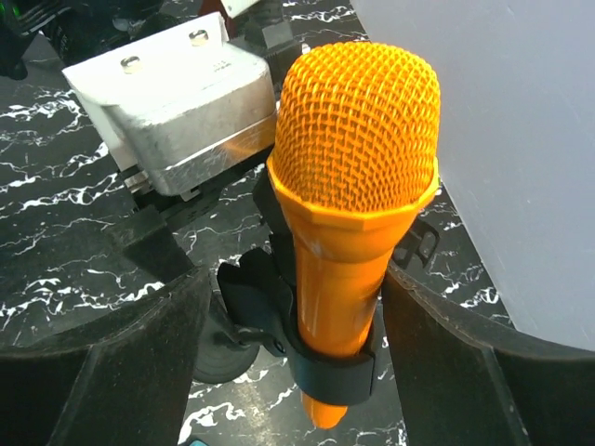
For this image, determine the depth of pixel column 258, row 114. I need it in mm. Leave out the unit. Answer: 103
Depth to pixel column 287, row 334, please. I need it in mm. Leave out the unit. Answer: 175
Which is closer to the camera if you compare pixel column 451, row 433 and pixel column 459, row 42? Answer: pixel column 451, row 433
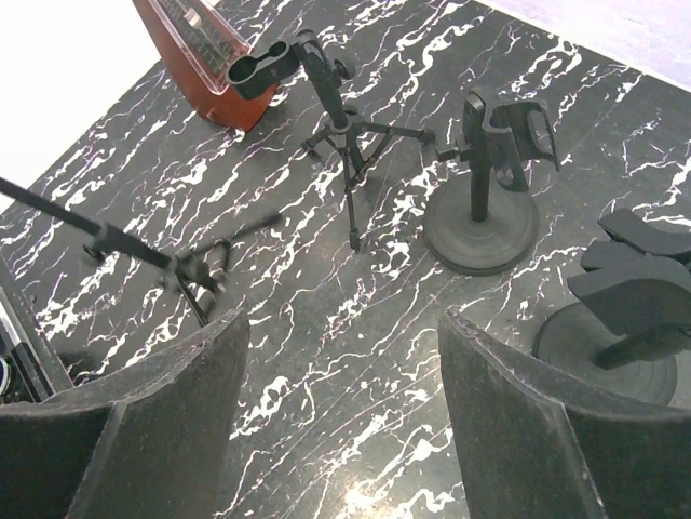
For this image, determine the depth of pixel column 414, row 429. I need it in mm. Leave out the unit. Answer: 394
Depth to pixel column 75, row 238, please. I need it in mm. Leave out the unit. Answer: 593
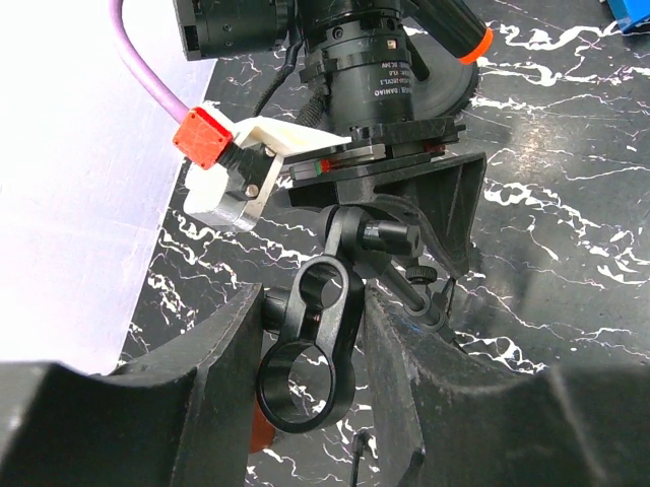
For this image, determine the depth of pixel column 364, row 42. I need it in mm. Leave out the unit. Answer: 201
Depth to pixel column 443, row 197, please. I need it in mm. Leave out the unit. Answer: 233
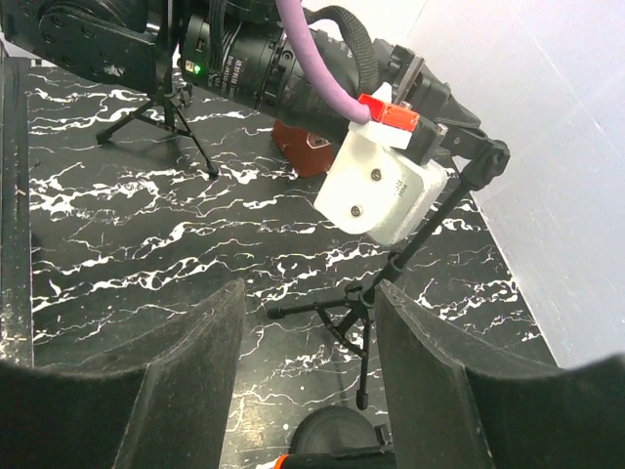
For this image, determine the depth of pixel column 365, row 228. I need it in mm. Leave out the unit. Answer: 175
Depth to pixel column 241, row 265, please. I need it in mm. Leave out the unit. Answer: 537
